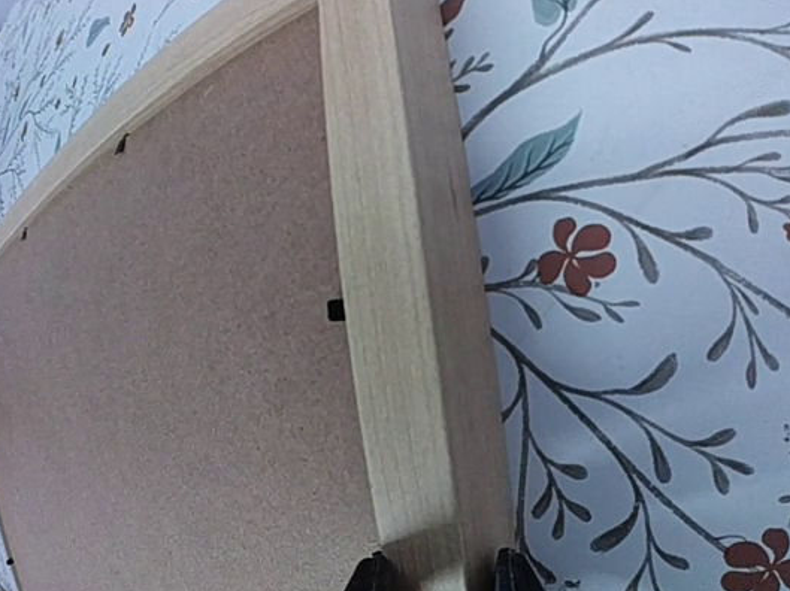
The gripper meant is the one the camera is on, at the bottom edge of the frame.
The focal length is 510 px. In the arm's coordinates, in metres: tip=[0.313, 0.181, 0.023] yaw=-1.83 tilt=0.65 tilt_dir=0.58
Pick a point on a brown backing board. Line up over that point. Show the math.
Brown backing board: at (190, 529)
Spot straight below the gripper: (444, 578)
Error right in the picture ~ -0.100 m
Error up in the picture ~ -0.017 m (as if seen from straight overhead; perspective puts the point's pixel above the landing spot)
Picture right, in the arm's axes = (cos(yaw), sin(yaw)) = (cos(-1.83), sin(-1.83)) = (-0.256, -0.967)
Picture up, in the arm's axes = (-sin(yaw), cos(yaw)) = (0.967, -0.256)
Move = error right * picture right + error up * picture up = -0.100 * (-0.256, -0.967) + (-0.017) * (0.967, -0.256) = (0.009, 0.101) m
Goal = tip + move = (0.313, 0.181) + (0.009, 0.101) = (0.322, 0.282) m
Distance to move = sqrt(0.009**2 + 0.101**2) = 0.101 m
Lined up to begin with (within 0.02 m)? 0.101 >= 0.02, so no
